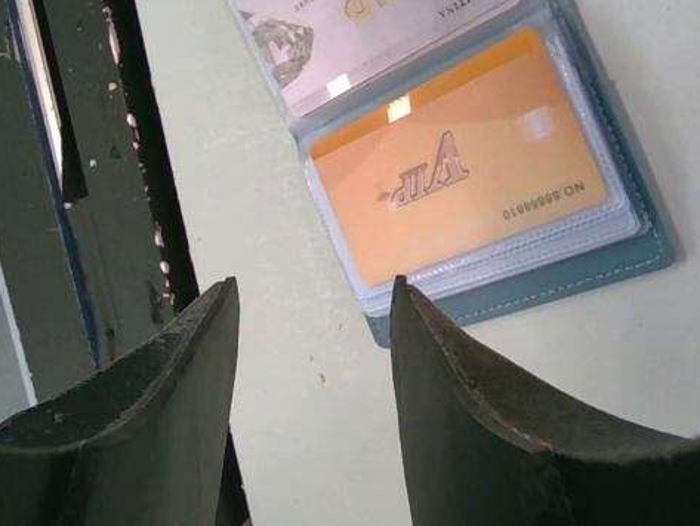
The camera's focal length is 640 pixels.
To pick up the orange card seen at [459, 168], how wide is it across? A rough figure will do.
Approximately 54 mm.

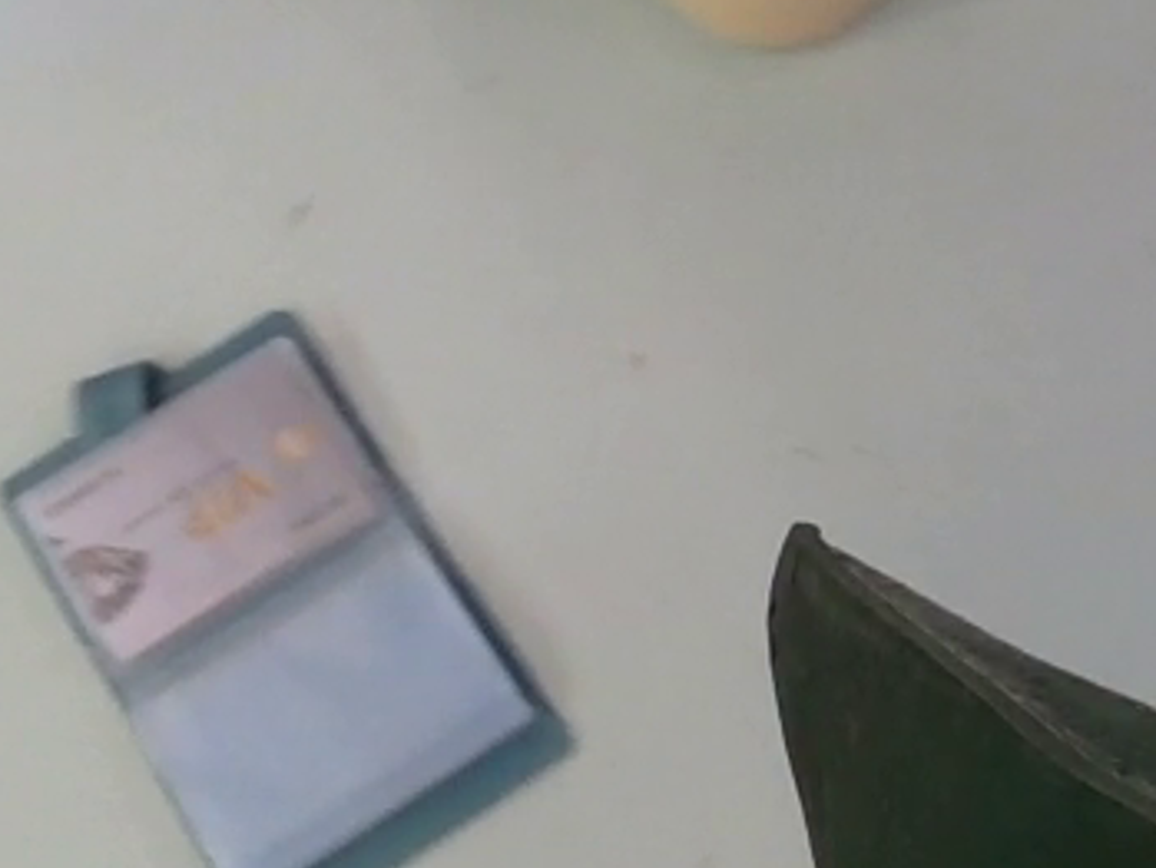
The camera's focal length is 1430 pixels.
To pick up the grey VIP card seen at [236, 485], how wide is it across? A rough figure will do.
Approximately 59 mm.

